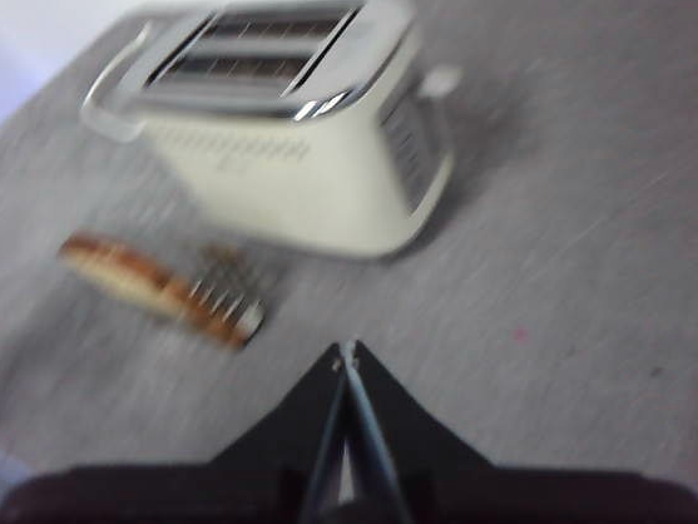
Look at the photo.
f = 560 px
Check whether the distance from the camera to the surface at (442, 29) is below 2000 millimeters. yes
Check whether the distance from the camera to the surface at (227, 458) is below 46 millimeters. no
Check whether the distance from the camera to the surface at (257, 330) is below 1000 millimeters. yes
